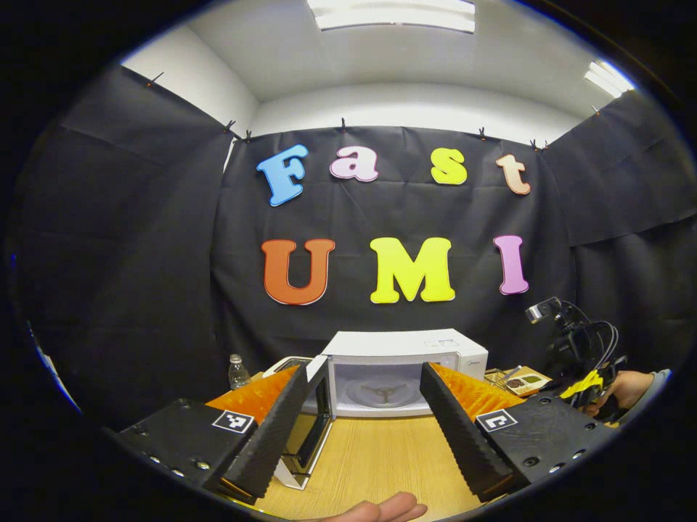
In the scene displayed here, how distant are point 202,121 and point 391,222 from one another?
42.00 inches

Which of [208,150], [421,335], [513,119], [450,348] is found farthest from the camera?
[513,119]

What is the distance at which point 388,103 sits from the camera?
1.048 meters

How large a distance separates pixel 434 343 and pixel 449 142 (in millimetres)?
1048

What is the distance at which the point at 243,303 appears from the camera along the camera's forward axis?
843mm

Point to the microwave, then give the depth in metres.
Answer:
[408,348], 0.498 metres

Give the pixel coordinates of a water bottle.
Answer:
(238, 371)

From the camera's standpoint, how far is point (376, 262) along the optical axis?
86.6 cm

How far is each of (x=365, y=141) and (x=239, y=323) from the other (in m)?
1.072

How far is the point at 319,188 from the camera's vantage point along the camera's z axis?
0.948 metres

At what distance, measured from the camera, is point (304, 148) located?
3.224ft

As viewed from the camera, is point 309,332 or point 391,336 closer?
point 391,336

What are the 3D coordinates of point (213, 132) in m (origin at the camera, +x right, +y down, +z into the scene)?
(-0.673, -0.710, 0.823)

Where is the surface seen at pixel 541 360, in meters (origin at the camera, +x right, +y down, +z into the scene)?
(0.845, 0.505, 0.670)

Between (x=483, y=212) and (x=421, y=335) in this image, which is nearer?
(x=421, y=335)

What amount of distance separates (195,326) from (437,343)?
2.830ft

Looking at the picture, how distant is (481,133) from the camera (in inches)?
36.32

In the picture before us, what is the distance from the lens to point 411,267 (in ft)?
2.779

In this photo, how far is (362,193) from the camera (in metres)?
0.934
